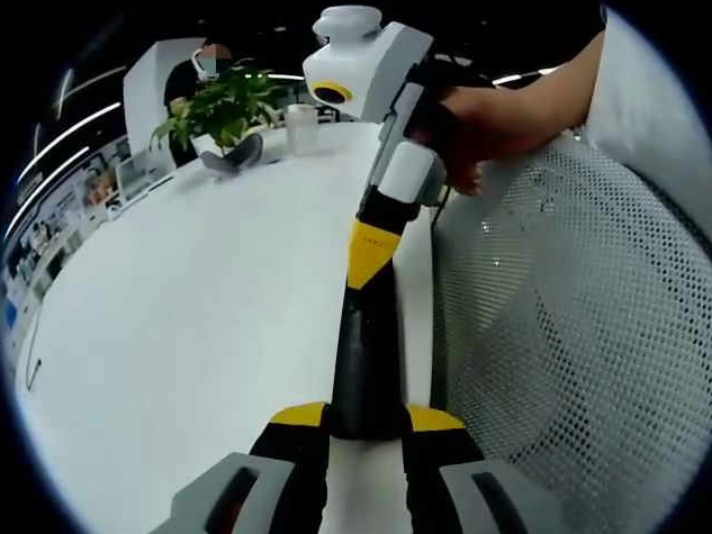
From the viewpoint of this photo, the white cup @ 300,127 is 50 centimetres away.
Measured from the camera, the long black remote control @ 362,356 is 13 centimetres away.
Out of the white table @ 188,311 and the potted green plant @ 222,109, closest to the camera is the white table.
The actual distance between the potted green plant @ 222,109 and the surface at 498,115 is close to 63 centimetres.
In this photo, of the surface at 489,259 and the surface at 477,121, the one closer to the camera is the surface at 477,121.
